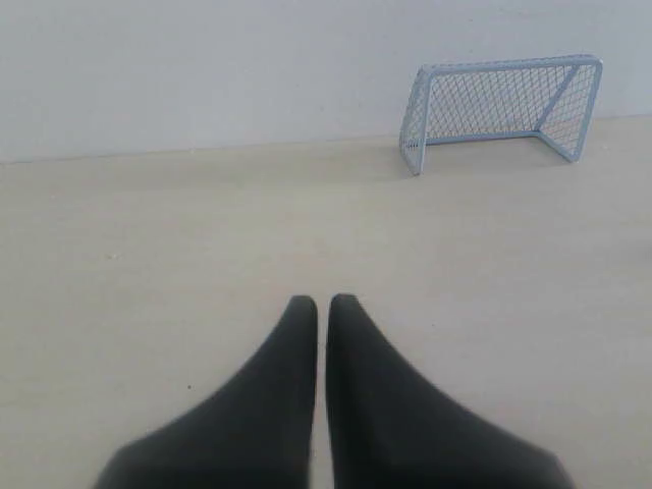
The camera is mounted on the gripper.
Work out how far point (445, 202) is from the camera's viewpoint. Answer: 54.5 centimeters
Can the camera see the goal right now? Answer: Yes
